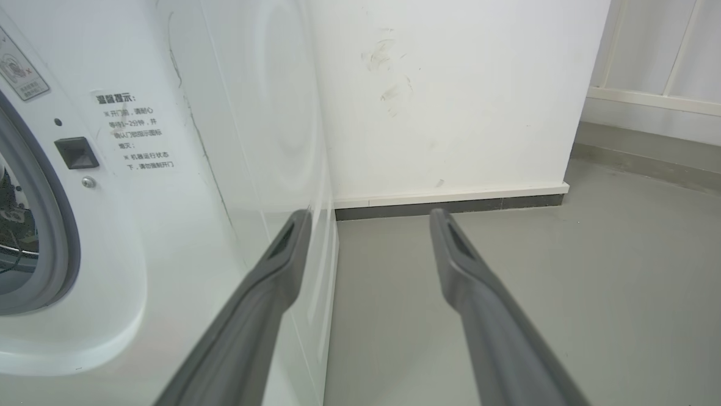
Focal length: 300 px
### Judge whether the white wall seen at (453, 88) lies more than 40 cm away from the camera.
Yes

### nearer the camera? point (399, 68) or point (669, 356)
point (669, 356)

